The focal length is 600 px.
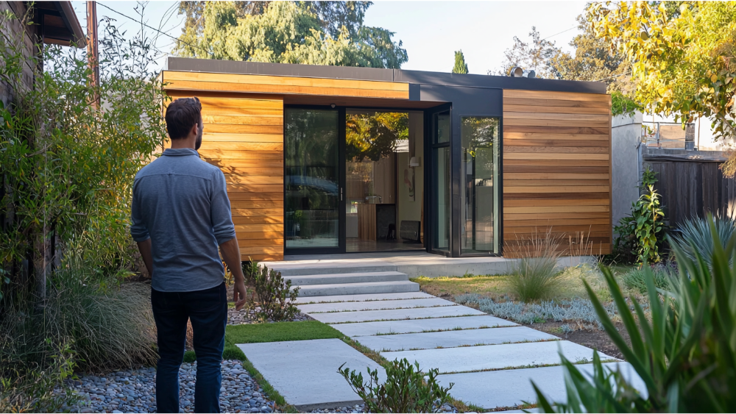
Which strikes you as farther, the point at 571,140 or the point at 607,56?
the point at 607,56

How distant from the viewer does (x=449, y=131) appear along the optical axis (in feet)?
31.2

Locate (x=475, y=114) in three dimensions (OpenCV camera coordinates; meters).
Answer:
(1.69, -1.46, 9.42)

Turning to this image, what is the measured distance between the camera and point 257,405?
3184 millimetres

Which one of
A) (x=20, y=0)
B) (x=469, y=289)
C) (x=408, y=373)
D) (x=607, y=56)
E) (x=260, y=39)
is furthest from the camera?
(x=607, y=56)

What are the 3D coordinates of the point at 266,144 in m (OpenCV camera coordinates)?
(-1.46, -0.90, 8.60)

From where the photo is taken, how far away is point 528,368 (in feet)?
13.0

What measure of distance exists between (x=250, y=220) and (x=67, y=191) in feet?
16.7

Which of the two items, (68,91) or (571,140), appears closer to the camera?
(68,91)

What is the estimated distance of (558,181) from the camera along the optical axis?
984cm

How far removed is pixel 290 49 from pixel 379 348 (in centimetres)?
1720

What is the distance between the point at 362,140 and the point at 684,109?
6933 mm

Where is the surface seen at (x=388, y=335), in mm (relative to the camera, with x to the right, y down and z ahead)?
(176, 1080, 5031)

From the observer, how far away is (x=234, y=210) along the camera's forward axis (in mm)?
8391

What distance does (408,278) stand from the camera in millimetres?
8141

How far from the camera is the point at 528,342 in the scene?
4785 millimetres

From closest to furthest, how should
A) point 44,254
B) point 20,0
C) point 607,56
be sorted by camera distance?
point 44,254 → point 20,0 → point 607,56

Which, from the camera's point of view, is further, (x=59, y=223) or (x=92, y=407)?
(x=59, y=223)

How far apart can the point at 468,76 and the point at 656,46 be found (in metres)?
3.41

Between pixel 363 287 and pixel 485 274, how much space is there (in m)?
2.28

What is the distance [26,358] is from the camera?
3270 mm

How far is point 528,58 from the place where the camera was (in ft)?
100

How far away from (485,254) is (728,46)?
481 centimetres
